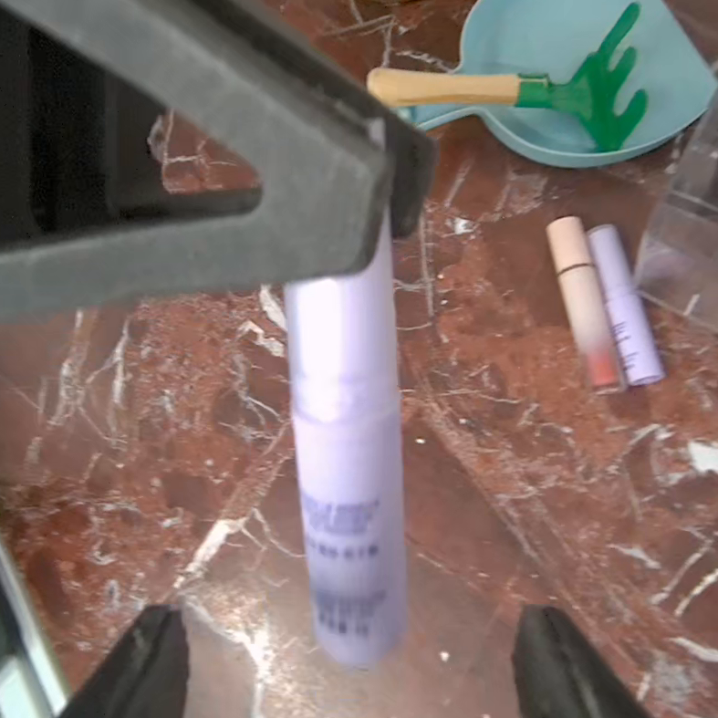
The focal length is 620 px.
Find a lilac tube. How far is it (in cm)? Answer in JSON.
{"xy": [346, 418], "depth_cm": 9.3}
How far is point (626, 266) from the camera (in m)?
0.330
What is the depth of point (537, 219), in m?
0.367
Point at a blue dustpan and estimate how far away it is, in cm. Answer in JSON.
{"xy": [541, 18], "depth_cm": 40.9}
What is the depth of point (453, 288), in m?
0.368
